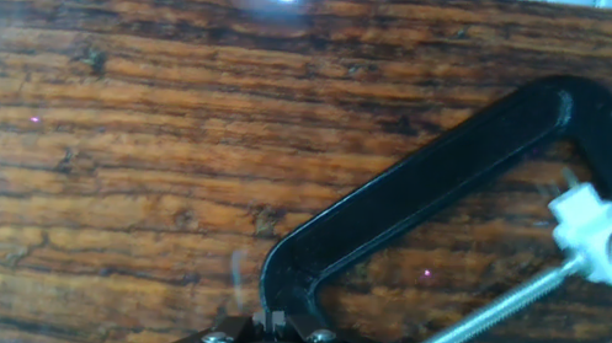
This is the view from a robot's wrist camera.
depth at the point at (340, 31): 41.6 centimetres.
depth at the point at (149, 221): 40.8 centimetres.
depth at the point at (608, 228): 38.3 centimetres.
depth at the point at (397, 21): 41.8 centimetres.
depth at the point at (564, 282): 42.6 centimetres.
depth at the point at (533, 53): 42.4 centimetres.
